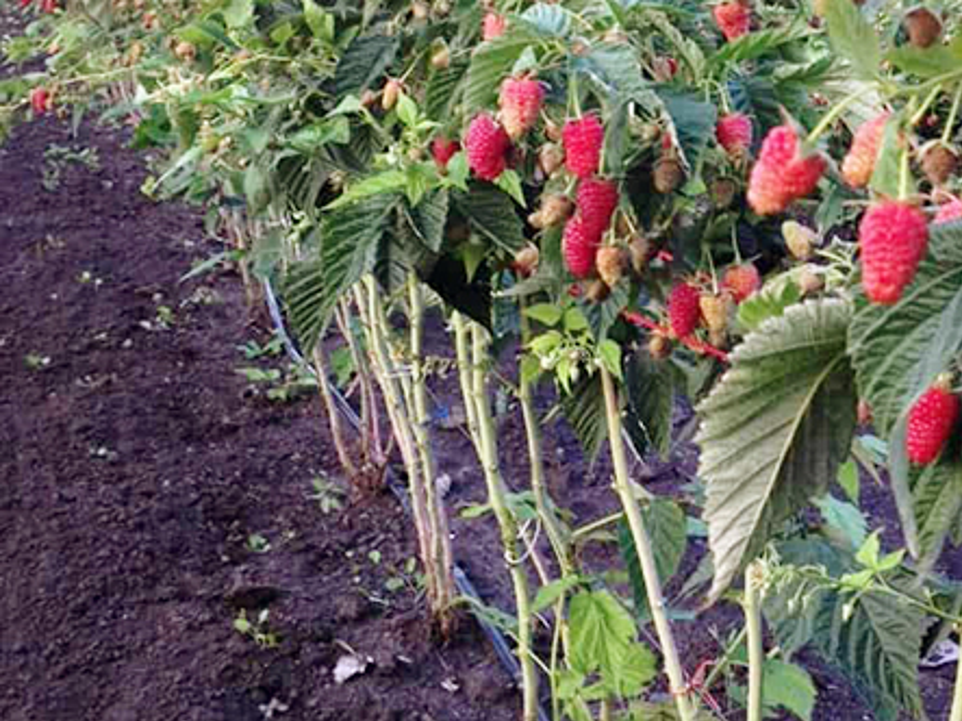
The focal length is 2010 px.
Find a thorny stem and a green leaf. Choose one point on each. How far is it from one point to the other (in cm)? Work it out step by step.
Thorny stem: pixel (515, 567), depth ≈ 124.0 cm
Green leaf: pixel (928, 352), depth ≈ 55.2 cm
Gap across the image ≈ 19.1 cm
Depth gap = 124.0 - 55.2 = 68.8 cm
Straight-line distance = √(gap across the image² + depth gap²) = √(19.1² + 68.8²) = 71.4 cm
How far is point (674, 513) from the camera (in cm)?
107.3
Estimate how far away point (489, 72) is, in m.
0.865
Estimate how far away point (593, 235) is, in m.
0.871
